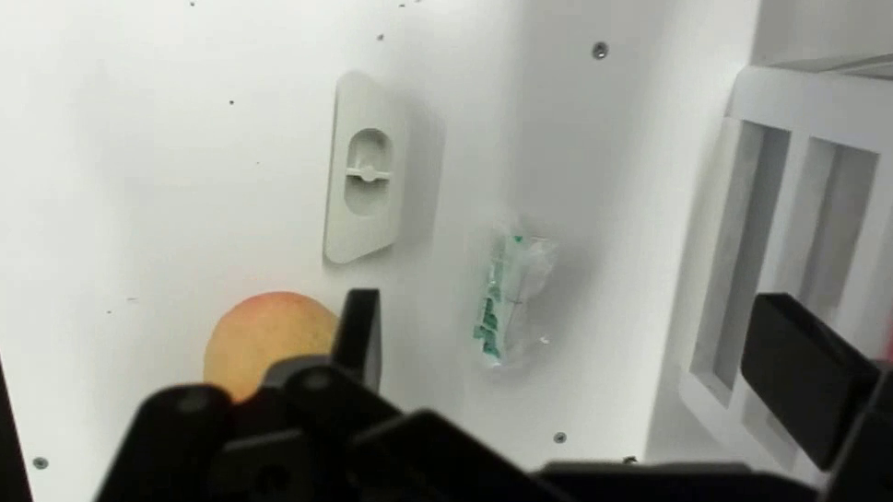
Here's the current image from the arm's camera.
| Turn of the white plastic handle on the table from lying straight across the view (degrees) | 83 |
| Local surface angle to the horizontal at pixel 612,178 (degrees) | 0 |
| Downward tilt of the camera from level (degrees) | 70 |
